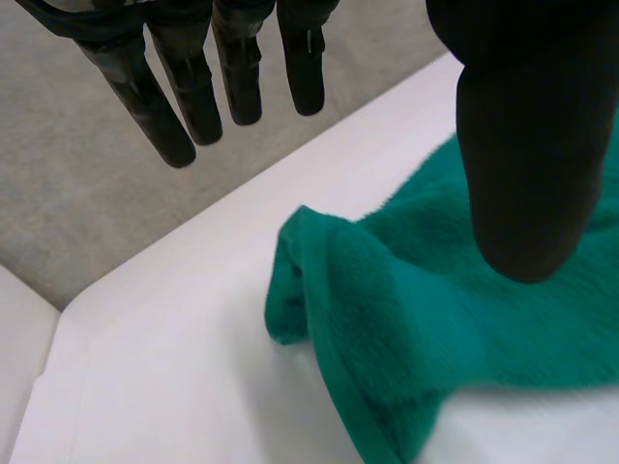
From where the picture was taken, the surface at (250,303) is about 37.5 centimeters away.
The surface at (268,275) sits 39.7 centimeters from the camera.
Compared with the surface at (293,355), the surface at (11,142) is farther from the lens by 20.1 centimeters.
The surface at (339,449) sits 22.6 centimeters from the camera.
Looking through the camera, the surface at (159,246) is about 59.2 centimeters away.
The surface at (159,246) lies at a distance from the surface at (440,100) of about 47.5 centimeters.
